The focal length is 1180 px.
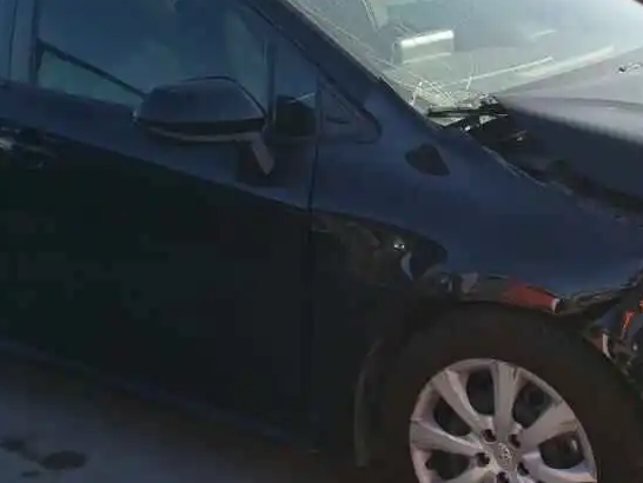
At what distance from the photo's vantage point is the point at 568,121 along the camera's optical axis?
9.14ft

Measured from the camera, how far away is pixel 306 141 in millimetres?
3009

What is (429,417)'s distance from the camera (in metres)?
2.87

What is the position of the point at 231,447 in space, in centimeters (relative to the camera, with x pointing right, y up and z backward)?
(-28, -64, -375)

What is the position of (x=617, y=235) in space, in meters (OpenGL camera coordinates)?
(0.64, 0.01, -2.51)

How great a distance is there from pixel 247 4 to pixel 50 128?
79 centimetres

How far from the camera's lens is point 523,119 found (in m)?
2.83

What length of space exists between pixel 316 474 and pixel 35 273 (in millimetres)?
1062

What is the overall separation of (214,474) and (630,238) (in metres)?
1.64

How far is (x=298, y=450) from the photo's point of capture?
11.1 ft

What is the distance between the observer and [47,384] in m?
4.32

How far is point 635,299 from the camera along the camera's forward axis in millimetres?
2456

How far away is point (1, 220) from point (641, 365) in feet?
7.11

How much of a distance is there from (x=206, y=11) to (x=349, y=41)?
0.46 metres

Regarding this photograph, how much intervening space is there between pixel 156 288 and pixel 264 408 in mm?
471

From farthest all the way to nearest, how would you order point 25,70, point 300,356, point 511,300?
point 25,70
point 300,356
point 511,300

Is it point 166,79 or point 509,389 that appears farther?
point 166,79

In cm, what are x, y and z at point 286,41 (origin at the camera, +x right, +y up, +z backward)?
(-9, 52, -308)

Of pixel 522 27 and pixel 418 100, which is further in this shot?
pixel 522 27

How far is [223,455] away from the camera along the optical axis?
3.70 m

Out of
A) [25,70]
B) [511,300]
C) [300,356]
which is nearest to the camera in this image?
[511,300]

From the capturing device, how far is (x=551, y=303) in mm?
2547

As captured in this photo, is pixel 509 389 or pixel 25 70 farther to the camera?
pixel 25 70
